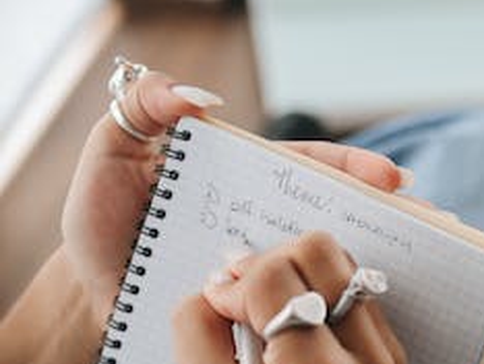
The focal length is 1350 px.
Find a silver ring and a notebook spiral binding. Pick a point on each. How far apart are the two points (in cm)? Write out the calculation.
Silver ring: at (118, 94), depth ≈ 52.3 cm
Notebook spiral binding: at (114, 336), depth ≈ 54.3 cm
Gap in the image plane ≈ 9.3 cm
Depth gap = 54.3 − 52.3 = 2.0 cm
Distance = √(gap in the image plane² + depth gap²) = √(9.3² + 2.0²) = 9.5 cm
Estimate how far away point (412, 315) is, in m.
0.543
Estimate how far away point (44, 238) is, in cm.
54.7
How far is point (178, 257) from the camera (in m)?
0.534
